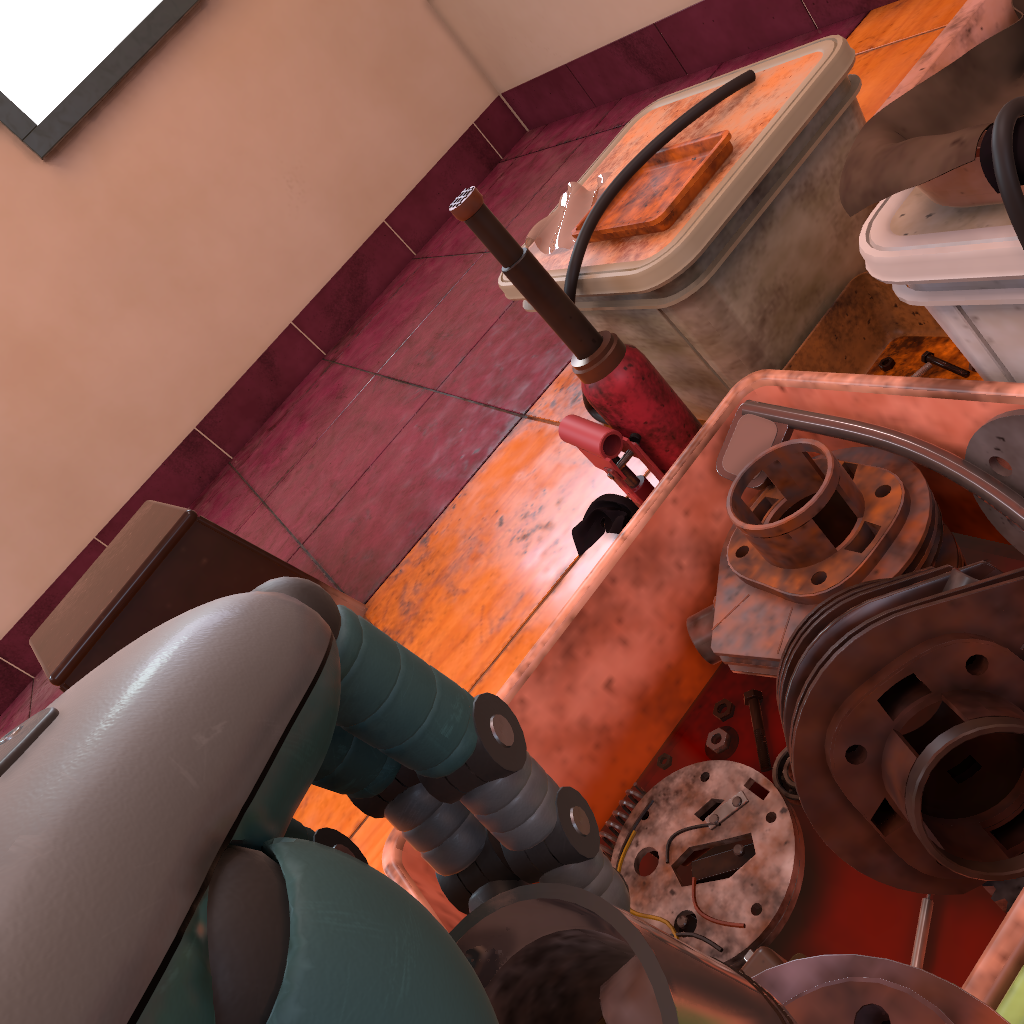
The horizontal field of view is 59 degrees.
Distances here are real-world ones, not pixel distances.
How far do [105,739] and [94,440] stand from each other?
6.168 feet

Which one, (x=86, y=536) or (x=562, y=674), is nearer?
(x=562, y=674)

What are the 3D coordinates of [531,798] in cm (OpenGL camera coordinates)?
(0.4, -5.3, -16.6)

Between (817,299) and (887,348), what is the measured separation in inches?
2.71

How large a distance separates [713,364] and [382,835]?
46.0 cm

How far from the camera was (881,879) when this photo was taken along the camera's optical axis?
38.9 cm

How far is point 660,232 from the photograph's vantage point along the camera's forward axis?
2.088 feet

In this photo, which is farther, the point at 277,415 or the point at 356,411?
the point at 277,415

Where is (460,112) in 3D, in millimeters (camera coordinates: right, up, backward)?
(-113, 874, -1960)

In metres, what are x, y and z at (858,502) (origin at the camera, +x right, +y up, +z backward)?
(0.185, 0.005, -0.478)

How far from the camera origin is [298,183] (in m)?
1.85

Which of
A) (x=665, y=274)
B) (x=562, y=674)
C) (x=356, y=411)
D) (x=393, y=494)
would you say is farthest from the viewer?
(x=356, y=411)

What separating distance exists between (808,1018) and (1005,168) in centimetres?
30.3

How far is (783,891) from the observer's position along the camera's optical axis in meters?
0.43

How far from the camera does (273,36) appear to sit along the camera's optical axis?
176.9cm

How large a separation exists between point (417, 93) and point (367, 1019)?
2.06 metres

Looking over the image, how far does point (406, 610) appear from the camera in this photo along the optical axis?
95.2 centimetres

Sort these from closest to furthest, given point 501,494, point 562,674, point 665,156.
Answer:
1. point 562,674
2. point 665,156
3. point 501,494

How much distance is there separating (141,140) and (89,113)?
0.10 m

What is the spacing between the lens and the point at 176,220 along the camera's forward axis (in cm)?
176.7

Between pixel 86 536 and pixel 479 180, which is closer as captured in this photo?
pixel 86 536

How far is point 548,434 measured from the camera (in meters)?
0.99

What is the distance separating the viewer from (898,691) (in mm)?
379
